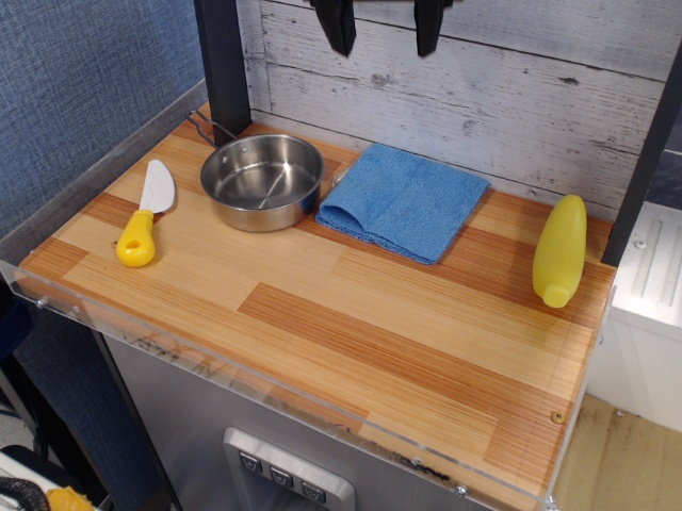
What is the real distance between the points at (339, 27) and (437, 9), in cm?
6.4
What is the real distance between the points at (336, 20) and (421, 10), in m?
0.055
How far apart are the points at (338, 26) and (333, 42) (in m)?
0.015
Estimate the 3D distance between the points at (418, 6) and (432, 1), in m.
0.009
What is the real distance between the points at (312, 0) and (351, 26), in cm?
3.8
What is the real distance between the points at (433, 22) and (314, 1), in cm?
7.4
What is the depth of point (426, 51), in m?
0.416
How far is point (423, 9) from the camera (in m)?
0.387
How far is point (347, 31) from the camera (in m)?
0.432
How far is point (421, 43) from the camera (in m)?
0.411
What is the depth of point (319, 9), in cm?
40.3
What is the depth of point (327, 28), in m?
0.416
